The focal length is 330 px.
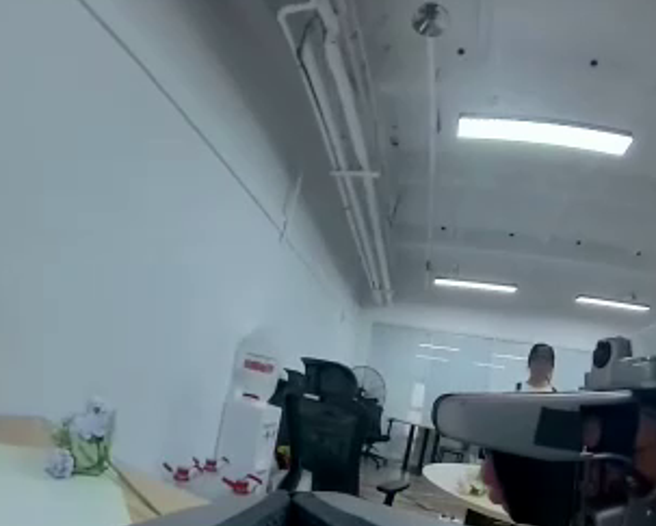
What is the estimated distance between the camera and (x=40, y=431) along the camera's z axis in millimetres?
586

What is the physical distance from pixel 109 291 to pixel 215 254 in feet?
2.295

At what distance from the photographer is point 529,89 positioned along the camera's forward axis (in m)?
2.507

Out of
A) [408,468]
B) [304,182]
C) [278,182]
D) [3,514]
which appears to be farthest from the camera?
[408,468]

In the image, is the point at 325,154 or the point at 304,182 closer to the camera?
the point at 304,182

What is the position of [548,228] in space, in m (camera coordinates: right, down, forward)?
(2.988, -0.559, 4.163)

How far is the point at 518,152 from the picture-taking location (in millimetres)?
3203

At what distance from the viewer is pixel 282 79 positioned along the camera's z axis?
94.29 inches

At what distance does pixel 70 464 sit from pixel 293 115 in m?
2.708

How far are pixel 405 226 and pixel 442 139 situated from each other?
1.823 m

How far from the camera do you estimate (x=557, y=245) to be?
4.435m

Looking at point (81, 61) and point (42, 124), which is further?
point (81, 61)

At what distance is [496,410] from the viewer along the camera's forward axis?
146mm

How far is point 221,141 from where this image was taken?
67.61 inches

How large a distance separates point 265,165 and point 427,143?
6.749 ft

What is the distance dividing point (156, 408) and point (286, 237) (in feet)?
5.340

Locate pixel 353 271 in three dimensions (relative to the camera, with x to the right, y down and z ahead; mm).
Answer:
(379, 119, 4793)

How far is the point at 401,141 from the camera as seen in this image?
353.7 cm

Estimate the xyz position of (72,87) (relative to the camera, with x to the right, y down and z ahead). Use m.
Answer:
(-0.812, -0.628, 0.868)

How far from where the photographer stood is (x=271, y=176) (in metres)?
2.302

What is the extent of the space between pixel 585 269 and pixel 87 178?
5953 millimetres

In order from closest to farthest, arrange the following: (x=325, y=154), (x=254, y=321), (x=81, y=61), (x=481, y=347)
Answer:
1. (x=81, y=61)
2. (x=254, y=321)
3. (x=325, y=154)
4. (x=481, y=347)

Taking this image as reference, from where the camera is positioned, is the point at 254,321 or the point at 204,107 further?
the point at 254,321
